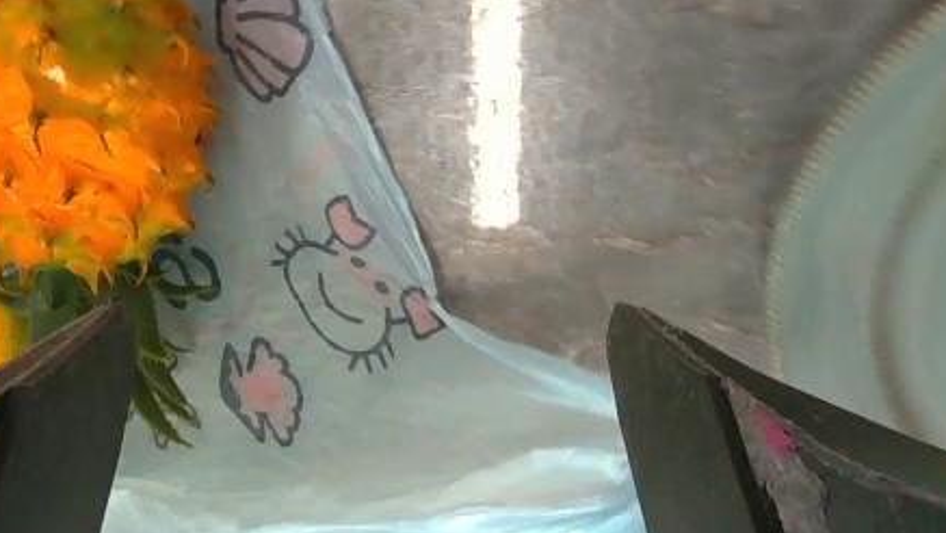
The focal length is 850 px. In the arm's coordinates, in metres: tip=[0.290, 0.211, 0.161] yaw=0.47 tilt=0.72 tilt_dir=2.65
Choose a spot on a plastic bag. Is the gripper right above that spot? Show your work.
Plastic bag: at (488, 484)
Going straight down, the gripper lands at: (576, 152)
Error right in the image ≈ -0.026 m
Error up in the image ≈ -0.133 m
Image right, in the arm's axes = (cos(yaw), sin(yaw)) = (cos(0.47), sin(0.47)) = (0.892, 0.453)
Image up, in the arm's axes = (-sin(yaw), cos(yaw)) = (-0.453, 0.892)
Move = error right × image right + error up × image up = -0.026 × (0.892, 0.453) + (-0.133) × (-0.453, 0.892) = (0.037, -0.130) m
Target = tip + move = (0.290, 0.211) + (0.037, -0.130) = (0.327, 0.081) m
Length of the move = √(0.037² + (-0.130)²) = 0.135 m
Lined up (within 0.02 m)? 0.135 ≥ 0.02, so no
